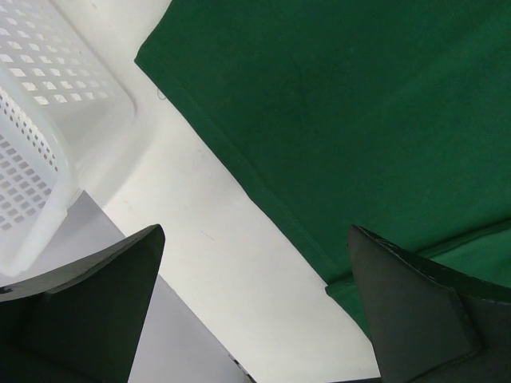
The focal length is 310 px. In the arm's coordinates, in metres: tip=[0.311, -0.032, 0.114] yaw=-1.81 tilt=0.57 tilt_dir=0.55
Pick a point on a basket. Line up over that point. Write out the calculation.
Basket: at (62, 104)
Going straight down, the gripper lands at: (314, 160)
Gap right in the image ≈ -0.153 m
Gap up in the image ≈ 0.045 m
Image right, in the arm's axes = (cos(yaw), sin(yaw)) = (cos(-1.81), sin(-1.81)) = (-0.237, -0.972)
Image up, in the arm's axes = (-sin(yaw), cos(yaw)) = (0.972, -0.237)
Move = gap right × image right + gap up × image up = -0.153 × (-0.237, -0.972) + 0.045 × (0.972, -0.237) = (0.080, 0.138) m
Goal = tip + move = (0.311, -0.032) + (0.080, 0.138) = (0.391, 0.106) m
Length of the move = √(0.080² + 0.138²) = 0.160 m
Already lined up (within 0.02 m)? 0.160 ≥ 0.02, so no
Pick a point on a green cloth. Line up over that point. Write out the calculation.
Green cloth: at (359, 112)
Going straight down, the gripper lands at: (314, 160)
Gap right in the image ≈ 0.028 m
Gap up in the image ≈ 0.039 m
Image right, in the arm's axes = (cos(yaw), sin(yaw)) = (cos(-1.81), sin(-1.81)) = (-0.237, -0.972)
Image up, in the arm's axes = (-sin(yaw), cos(yaw)) = (0.972, -0.237)
Move = gap right × image right + gap up × image up = 0.028 × (-0.237, -0.972) + 0.039 × (0.972, -0.237) = (0.031, -0.036) m
Goal = tip + move = (0.311, -0.032) + (0.031, -0.036) = (0.342, -0.068) m
Length of the move = √(0.031² + (-0.036)²) = 0.048 m
Already lined up (within 0.02 m)? 0.048 ≥ 0.02, so no
